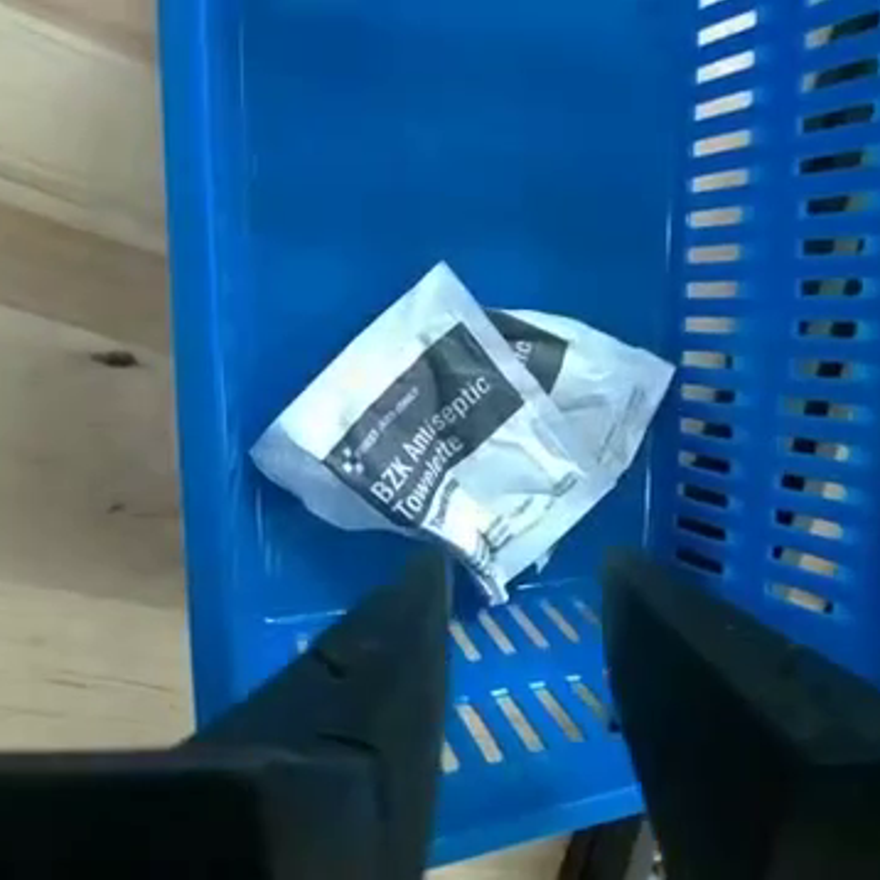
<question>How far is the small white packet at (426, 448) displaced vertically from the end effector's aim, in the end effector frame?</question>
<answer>up 0.5 centimetres</answer>
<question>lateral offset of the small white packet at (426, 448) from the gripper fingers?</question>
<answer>left 1.6 centimetres</answer>
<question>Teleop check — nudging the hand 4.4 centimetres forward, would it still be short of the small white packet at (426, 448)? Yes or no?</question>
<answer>no</answer>
